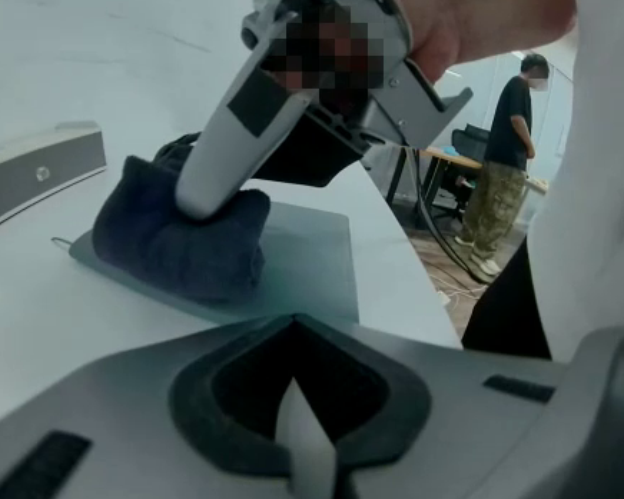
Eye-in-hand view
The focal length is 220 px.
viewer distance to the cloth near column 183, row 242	10.3 cm
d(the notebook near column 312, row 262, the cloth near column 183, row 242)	9.8 cm
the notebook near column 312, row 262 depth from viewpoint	17.2 cm
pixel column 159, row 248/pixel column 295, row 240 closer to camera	Pixel column 159, row 248
